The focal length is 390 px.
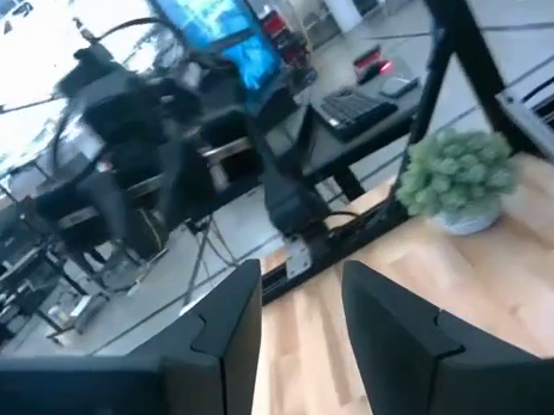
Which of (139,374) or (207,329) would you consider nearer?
(139,374)

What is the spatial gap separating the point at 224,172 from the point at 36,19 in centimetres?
382.7

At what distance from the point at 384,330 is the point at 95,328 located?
4.418 m

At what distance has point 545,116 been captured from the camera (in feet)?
2.038

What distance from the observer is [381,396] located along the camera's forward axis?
80 mm

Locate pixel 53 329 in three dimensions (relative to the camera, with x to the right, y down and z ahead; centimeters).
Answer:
(-236.4, 128.9, 399.1)

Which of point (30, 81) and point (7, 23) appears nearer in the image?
point (7, 23)

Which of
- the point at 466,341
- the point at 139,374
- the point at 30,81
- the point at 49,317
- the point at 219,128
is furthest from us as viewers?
the point at 49,317

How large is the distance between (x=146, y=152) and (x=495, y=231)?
462 mm

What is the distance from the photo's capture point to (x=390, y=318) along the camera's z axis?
0.241 ft

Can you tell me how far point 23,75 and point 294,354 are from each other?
3.910m

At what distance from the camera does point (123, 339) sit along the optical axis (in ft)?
11.022

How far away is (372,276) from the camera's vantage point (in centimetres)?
9.4

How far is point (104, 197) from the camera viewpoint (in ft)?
0.948

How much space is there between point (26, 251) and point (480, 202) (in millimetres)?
4610

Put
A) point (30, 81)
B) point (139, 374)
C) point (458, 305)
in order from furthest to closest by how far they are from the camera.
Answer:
1. point (30, 81)
2. point (458, 305)
3. point (139, 374)

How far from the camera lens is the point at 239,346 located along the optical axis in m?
0.069

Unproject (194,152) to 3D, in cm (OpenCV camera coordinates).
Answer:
(-6.5, -4.3, 30.3)

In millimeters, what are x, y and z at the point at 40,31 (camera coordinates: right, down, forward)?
(-2041, -1513, 3258)

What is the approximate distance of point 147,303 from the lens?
3580 millimetres

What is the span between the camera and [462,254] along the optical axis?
1.742 ft

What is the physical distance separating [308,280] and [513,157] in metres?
0.398

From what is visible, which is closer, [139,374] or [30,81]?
[139,374]
